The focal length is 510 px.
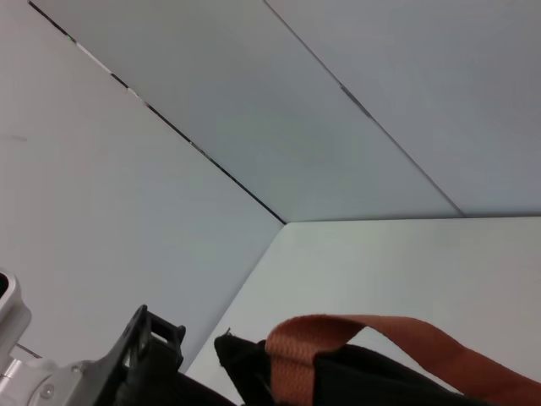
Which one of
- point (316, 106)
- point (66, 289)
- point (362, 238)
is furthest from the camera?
point (66, 289)

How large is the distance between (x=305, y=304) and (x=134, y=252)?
0.326 m

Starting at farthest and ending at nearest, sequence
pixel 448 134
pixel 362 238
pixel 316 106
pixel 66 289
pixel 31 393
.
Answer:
1. pixel 66 289
2. pixel 362 238
3. pixel 316 106
4. pixel 448 134
5. pixel 31 393

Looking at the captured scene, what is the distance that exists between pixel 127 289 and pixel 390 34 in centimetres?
61.1

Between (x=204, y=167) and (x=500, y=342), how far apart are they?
613 millimetres

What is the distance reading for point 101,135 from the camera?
2.786 feet

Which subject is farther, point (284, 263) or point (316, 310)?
point (284, 263)

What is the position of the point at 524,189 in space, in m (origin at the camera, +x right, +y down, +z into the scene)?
(0.241, -0.014, 0.502)

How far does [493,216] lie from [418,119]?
14.7 cm

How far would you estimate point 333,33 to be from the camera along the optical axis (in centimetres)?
49.9

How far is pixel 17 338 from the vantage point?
328 mm

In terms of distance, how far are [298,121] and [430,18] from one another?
0.271m

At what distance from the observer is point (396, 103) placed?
1.709 ft

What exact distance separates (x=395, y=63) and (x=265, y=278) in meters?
0.475

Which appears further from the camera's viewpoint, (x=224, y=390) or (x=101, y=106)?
(x=101, y=106)

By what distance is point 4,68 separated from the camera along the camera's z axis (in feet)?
2.572

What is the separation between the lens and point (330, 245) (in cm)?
77.1

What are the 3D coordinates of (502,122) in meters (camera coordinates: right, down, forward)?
(0.196, -0.071, 0.448)

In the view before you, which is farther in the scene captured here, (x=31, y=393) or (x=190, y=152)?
(x=190, y=152)

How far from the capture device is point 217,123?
0.797m

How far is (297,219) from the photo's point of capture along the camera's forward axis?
0.912 meters

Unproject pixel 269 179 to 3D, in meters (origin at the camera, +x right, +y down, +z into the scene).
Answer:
(-0.012, -0.041, 0.852)

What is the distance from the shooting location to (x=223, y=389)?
28.67 inches
